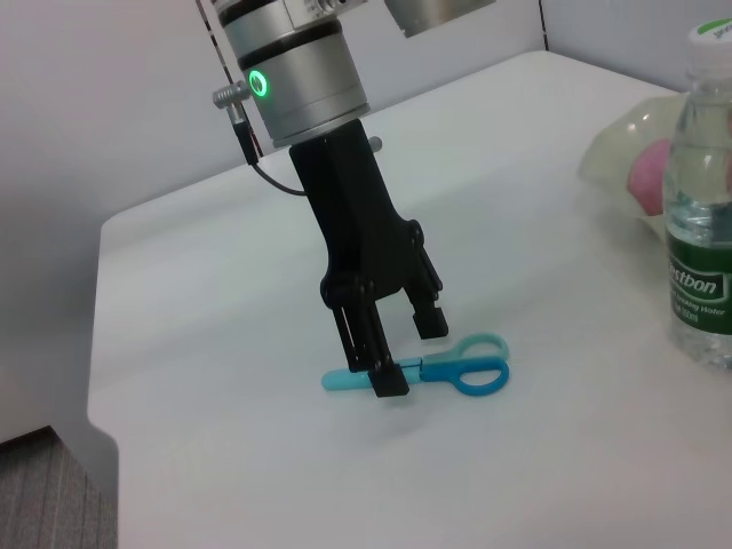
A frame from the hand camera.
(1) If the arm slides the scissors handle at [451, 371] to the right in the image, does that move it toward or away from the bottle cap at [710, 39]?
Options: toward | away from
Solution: toward
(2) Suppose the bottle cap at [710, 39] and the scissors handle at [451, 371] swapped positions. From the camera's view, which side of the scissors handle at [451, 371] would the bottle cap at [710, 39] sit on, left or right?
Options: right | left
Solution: left
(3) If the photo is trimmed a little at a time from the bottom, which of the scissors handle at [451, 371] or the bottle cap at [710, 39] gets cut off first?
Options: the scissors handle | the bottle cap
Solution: the scissors handle
